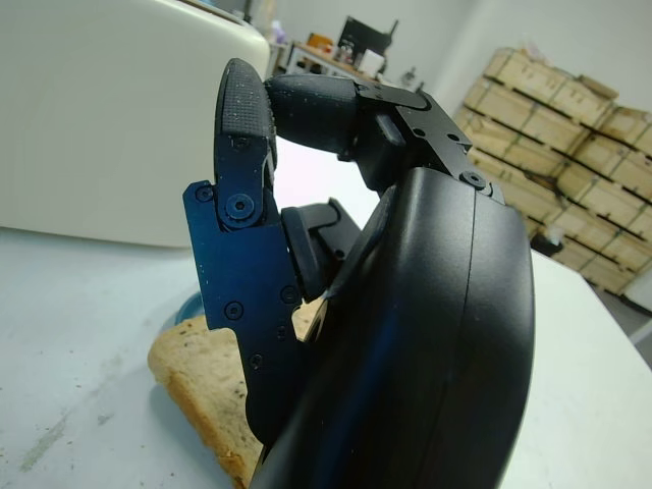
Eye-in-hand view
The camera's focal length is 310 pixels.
### Which of pixel x=638, y=90 and the bread seen at x=200, y=367 is the camera farther from?
Pixel x=638, y=90

### How far do you reckon the bread seen at x=200, y=367 is from pixel x=543, y=239? No need to be exact. Don't use digits.
Twelve feet

### Distance of pixel x=512, y=171 relative to pixel x=545, y=306? No need to be exact. Don't use digits.
Ten feet

### Is it the case that pixel x=545, y=306 is closer to the camera than pixel x=544, y=79? Yes or no?
Yes

### distance camera pixel x=512, y=171
No need to be exact. Don't use digits.
Nine feet

### How far is pixel x=579, y=111 from me, looking through this camera? No need to be exact. Don't use digits.
Eight feet

